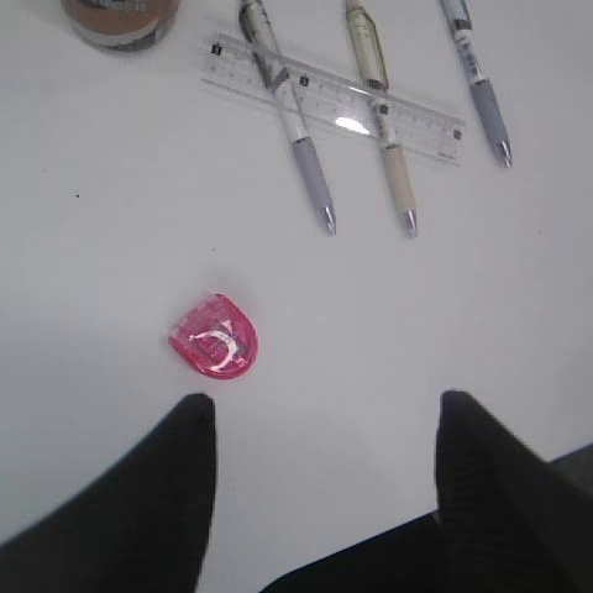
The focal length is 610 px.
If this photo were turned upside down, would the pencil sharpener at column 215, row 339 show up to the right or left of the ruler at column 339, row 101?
right

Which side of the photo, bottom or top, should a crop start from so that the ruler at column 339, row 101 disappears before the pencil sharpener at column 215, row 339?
top

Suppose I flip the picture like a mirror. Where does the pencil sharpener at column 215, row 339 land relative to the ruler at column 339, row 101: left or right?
right

